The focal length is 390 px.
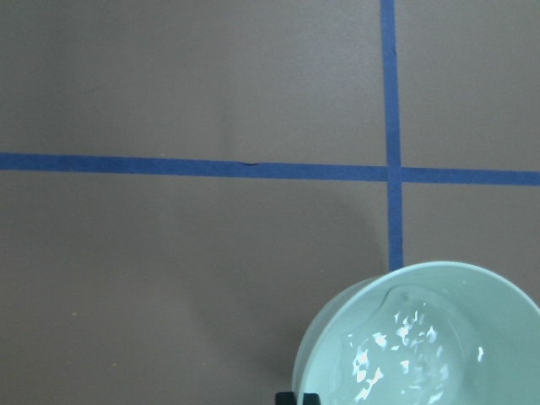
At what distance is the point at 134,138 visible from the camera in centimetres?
23.8

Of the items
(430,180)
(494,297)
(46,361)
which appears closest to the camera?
(494,297)

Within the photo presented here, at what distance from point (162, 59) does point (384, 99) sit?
0.14 m

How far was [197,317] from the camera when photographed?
237 mm

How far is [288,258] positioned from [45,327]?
147 mm

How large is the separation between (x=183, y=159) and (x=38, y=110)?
9.0cm

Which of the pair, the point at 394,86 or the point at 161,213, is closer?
the point at 161,213

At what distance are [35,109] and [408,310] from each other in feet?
0.82

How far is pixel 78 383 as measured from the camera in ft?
0.74

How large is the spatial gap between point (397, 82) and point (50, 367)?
277mm

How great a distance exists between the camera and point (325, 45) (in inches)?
10.07

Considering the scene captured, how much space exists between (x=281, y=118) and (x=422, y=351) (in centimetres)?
16.4

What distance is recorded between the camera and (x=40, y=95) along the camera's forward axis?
23.3cm

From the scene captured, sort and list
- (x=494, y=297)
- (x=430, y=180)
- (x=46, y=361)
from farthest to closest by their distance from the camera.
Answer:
(x=430, y=180)
(x=46, y=361)
(x=494, y=297)

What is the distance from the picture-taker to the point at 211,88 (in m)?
0.25

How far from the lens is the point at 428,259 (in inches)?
10.09

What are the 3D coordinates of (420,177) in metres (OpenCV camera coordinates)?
(0.099, -0.018, 0.258)

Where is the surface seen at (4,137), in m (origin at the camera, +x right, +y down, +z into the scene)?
(-0.156, -0.039, 0.230)

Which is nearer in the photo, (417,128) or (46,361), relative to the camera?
(46,361)

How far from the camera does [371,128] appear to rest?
256 millimetres

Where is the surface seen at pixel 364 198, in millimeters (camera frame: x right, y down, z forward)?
(61, -4, 253)

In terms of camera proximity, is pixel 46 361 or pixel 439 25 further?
pixel 439 25

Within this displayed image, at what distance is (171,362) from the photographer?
23.3 centimetres
